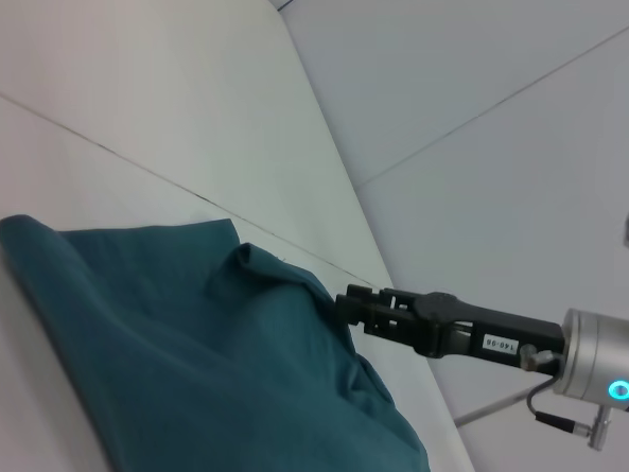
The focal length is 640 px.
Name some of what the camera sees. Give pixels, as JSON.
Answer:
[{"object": "bunched cloth", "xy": [214, 374]}]

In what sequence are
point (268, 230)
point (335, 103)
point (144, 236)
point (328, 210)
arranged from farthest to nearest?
point (335, 103) → point (328, 210) → point (268, 230) → point (144, 236)

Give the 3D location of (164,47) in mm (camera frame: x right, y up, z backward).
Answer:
(-144, 182, -624)

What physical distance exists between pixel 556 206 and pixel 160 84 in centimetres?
52.6

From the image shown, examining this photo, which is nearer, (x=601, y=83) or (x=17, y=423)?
(x=17, y=423)

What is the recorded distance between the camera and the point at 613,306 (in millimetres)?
782

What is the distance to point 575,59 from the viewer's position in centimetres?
85.9

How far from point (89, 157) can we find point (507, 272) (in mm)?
600

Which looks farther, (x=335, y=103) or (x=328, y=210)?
(x=335, y=103)

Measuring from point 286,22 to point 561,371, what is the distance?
2.812 ft

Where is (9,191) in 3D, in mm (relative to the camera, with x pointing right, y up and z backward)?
(-159, 23, -336)

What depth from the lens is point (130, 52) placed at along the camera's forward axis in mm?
550

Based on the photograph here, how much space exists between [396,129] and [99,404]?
75.7 cm

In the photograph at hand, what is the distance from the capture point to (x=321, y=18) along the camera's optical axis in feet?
3.664

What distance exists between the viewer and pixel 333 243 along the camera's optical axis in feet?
2.559

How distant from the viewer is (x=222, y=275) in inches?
18.58

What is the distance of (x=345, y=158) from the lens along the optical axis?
1034 millimetres

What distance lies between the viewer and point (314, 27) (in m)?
1.122
